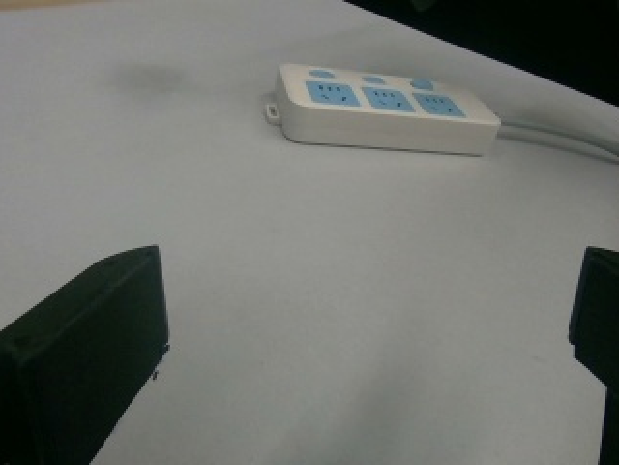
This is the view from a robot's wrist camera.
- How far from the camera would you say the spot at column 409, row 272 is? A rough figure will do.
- Around 22 centimetres.
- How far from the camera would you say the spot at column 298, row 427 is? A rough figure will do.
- Around 15 centimetres.
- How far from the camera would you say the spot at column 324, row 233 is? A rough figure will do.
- Around 23 centimetres.
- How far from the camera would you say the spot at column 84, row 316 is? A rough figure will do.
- Around 6 centimetres.
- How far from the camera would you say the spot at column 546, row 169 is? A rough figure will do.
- Around 33 centimetres.
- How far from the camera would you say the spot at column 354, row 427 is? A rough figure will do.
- Around 15 centimetres.
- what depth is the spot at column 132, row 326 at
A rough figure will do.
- Around 7 centimetres.
